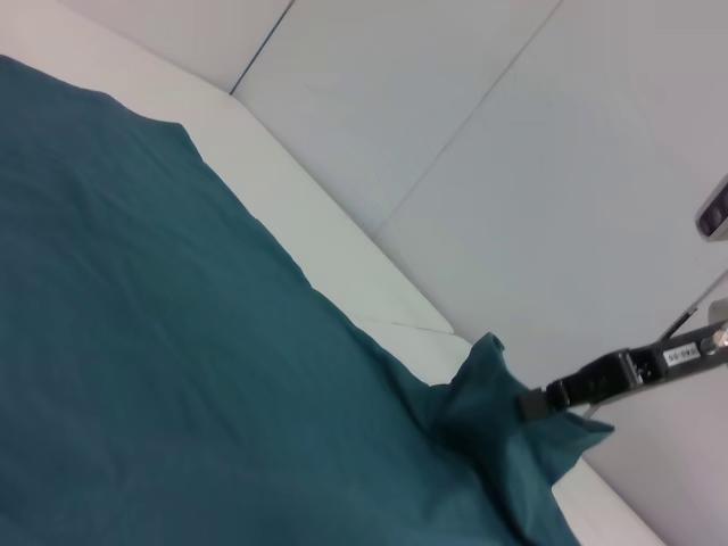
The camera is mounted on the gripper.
(1) nearer the camera? the spot at pixel (46, 526) or the spot at pixel (113, 173)
Solution: the spot at pixel (46, 526)
(2) how far away is the spot at pixel (300, 79) from the camera in this shot
Roughly is fine. Spell it out.
Solution: one hundred eight centimetres
(3) What is the distance between the camera and the spot at pixel (631, 134)? Roughly is fine. Spell it out.
Solution: eighty-two centimetres
(4) Find the depth of the spot at pixel (329, 89). Roughly is fine. Spell it out.
Solution: one hundred five centimetres
(5) What's the distance from my viewpoint to the spot at pixel (270, 171)? Roughly is fine. Spell it out.
Solution: ninety-two centimetres
